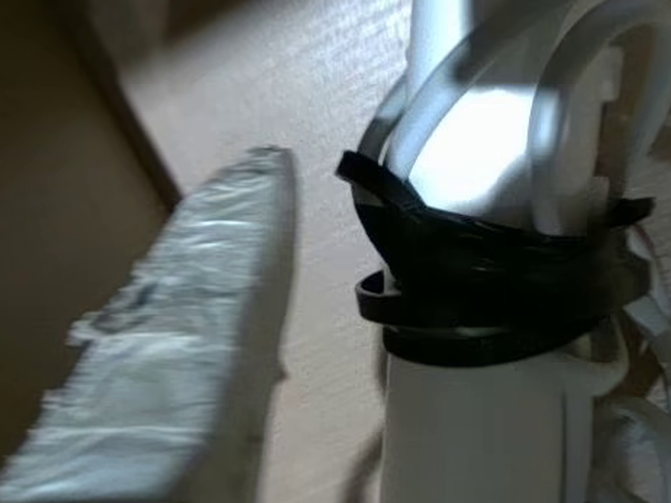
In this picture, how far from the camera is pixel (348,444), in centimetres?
It's about 22.7 centimetres away.
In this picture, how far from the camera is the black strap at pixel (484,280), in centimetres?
It's about 14.6 centimetres away.
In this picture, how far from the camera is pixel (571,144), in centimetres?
It's about 14.7 centimetres away.
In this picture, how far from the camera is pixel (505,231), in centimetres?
It's about 14.8 centimetres away.
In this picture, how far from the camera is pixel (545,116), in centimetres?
It's about 14.5 centimetres away.
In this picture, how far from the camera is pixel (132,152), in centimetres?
It's about 22.8 centimetres away.
